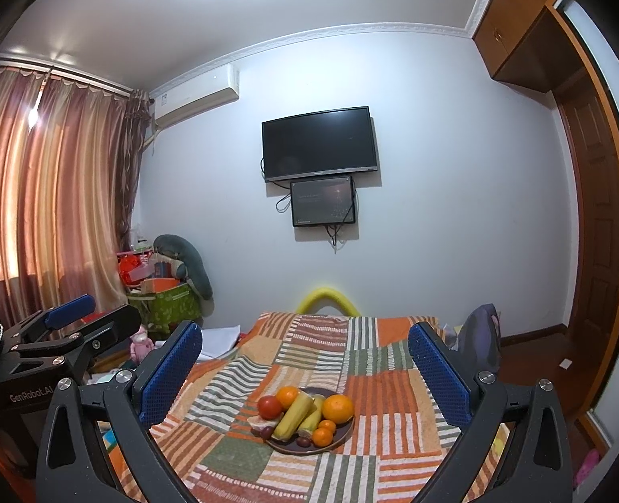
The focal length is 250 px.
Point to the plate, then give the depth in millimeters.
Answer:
[343,435], 359 millimeters

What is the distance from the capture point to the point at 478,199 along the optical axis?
1321mm

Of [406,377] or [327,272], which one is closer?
[406,377]

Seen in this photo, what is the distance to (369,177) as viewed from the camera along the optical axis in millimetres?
1478

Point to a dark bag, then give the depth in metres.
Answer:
(481, 335), 1.188 metres

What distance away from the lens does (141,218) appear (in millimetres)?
1923

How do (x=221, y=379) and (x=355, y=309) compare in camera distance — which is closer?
(x=221, y=379)

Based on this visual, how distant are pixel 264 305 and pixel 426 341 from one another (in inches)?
67.47

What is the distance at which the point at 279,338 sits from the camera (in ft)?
2.537

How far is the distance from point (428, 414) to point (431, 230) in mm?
1253

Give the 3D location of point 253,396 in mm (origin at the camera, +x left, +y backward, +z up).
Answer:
(129, -496, -339)

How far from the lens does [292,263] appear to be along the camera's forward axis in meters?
1.654

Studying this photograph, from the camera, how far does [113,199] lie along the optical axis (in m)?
1.579

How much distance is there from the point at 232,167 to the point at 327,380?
156.7 cm

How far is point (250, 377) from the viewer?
0.589 meters

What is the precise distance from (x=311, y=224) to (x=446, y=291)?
3.255 ft

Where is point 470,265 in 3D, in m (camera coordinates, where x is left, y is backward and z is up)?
(-1.062, -1.383, -0.091)

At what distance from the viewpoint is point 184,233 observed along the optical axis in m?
1.817

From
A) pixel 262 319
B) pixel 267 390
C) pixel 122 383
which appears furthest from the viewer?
pixel 262 319
